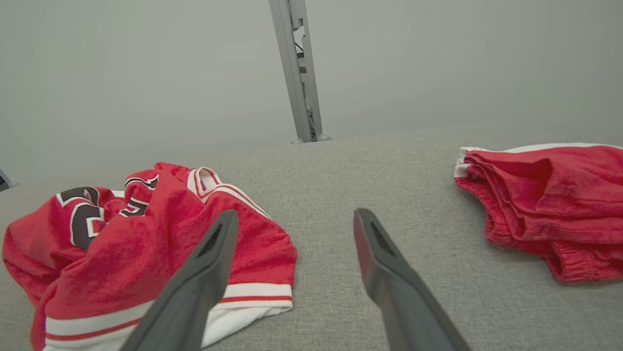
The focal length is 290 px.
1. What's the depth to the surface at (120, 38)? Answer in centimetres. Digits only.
59.6
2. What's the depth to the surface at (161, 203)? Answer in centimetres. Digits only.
18.9
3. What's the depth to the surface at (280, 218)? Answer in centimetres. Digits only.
27.4
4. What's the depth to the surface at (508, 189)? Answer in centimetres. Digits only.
20.3
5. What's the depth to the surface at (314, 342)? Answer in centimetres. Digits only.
17.3
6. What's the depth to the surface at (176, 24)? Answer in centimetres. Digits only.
58.0
